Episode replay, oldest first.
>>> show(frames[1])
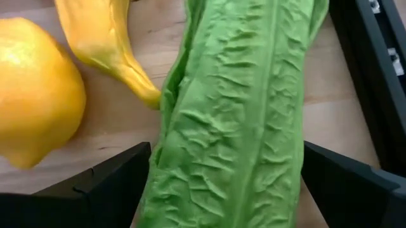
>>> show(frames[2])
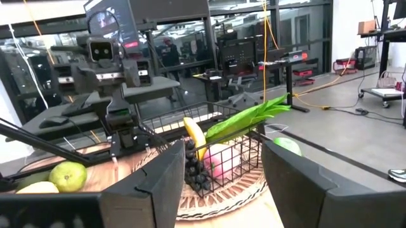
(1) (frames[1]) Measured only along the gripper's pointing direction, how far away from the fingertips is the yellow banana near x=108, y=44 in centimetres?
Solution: 1.0 centimetres.
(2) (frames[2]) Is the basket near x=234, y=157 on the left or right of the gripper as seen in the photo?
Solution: Right.
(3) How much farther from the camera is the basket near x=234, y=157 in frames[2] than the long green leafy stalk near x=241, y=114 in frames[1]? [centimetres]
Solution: 36.9 centimetres.
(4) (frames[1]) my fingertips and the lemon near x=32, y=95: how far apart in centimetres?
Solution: 8.8 centimetres.
